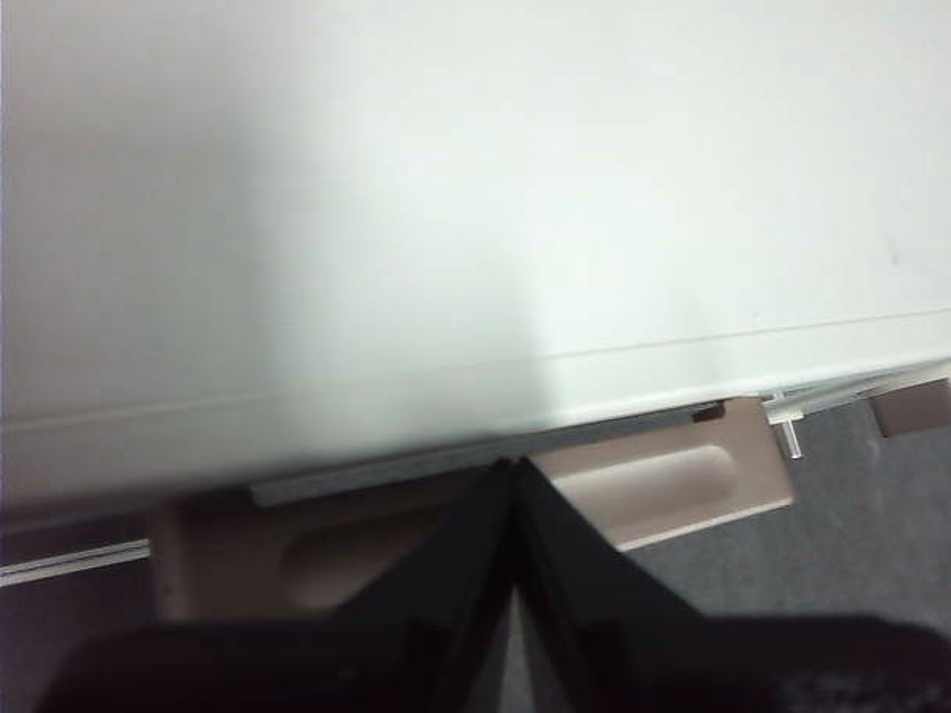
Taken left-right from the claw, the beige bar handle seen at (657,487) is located 30 millimetres right.
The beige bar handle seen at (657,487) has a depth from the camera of 153 millimetres.
